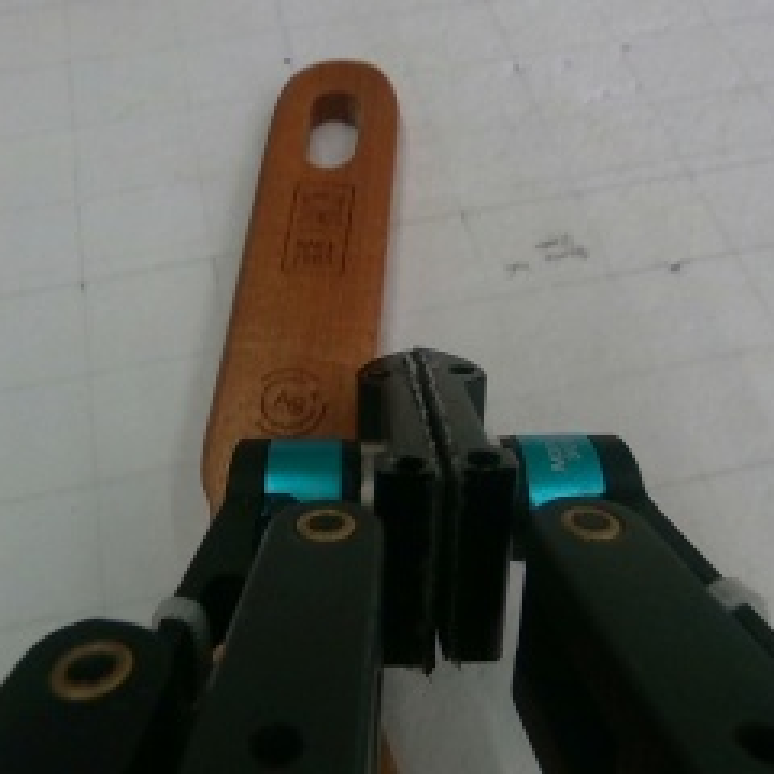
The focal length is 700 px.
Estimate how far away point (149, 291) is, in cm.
12.7
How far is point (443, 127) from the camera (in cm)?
14.3
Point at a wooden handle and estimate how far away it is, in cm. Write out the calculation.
Location: (311, 275)
Edges: (241, 277), (377, 306)
Size in pixels = √((377 − 241)² + (306 − 277)²) = 139 px
True size ≈ 2.3 cm
Distance = focal length × true size ÷ size in pixels = 700 × 2.3 ÷ 139 = 11.6 cm
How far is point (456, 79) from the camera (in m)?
0.149
